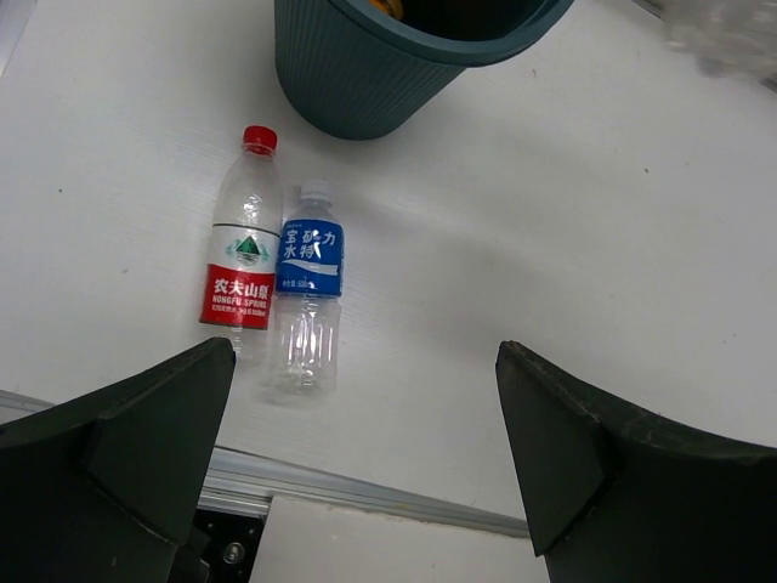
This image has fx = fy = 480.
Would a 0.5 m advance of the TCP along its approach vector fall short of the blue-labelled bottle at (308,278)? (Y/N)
N
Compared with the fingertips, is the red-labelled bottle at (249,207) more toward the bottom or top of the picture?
top
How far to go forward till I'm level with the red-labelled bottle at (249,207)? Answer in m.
0.252 m
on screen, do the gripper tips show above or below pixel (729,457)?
above
